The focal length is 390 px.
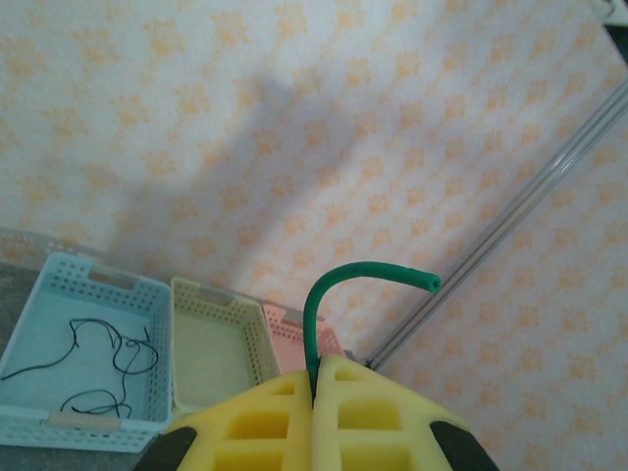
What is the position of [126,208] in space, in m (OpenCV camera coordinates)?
(-0.321, -0.049, 0.674)

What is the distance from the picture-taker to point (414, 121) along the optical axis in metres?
0.744

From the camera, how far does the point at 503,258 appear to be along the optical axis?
0.949 metres

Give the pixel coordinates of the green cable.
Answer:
(311, 313)

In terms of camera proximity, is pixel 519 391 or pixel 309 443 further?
pixel 519 391

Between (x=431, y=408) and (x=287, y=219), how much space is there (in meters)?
0.725

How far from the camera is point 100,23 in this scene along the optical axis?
51.7 cm

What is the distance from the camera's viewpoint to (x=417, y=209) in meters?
0.875

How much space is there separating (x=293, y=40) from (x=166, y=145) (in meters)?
0.265

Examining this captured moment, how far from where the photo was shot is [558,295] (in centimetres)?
82.3

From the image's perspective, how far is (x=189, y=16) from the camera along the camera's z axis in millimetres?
543

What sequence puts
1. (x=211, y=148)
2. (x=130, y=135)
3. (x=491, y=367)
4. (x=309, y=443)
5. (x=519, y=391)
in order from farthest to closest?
(x=491, y=367) → (x=519, y=391) → (x=211, y=148) → (x=130, y=135) → (x=309, y=443)

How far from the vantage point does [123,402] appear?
1.906 feet

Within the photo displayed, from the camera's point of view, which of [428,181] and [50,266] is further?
[428,181]

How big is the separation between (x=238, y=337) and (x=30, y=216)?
17.91 inches

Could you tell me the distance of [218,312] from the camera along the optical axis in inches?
32.89

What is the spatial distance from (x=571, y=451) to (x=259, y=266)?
69.7 centimetres

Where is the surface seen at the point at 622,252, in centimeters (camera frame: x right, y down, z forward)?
(62.3, 3.2, 76.0)
